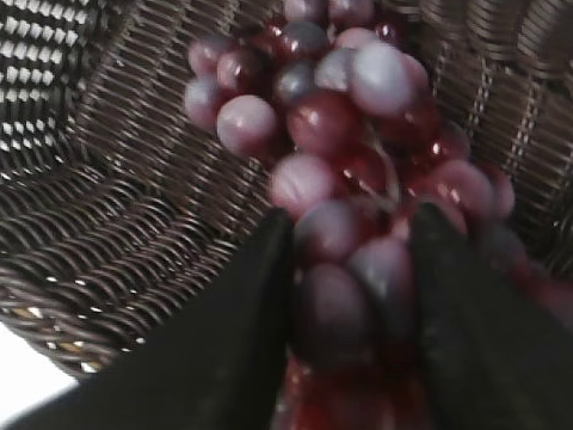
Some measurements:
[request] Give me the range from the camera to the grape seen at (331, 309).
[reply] 10.2 cm.
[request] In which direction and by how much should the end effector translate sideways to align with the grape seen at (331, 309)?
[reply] Left: 0.4 cm.
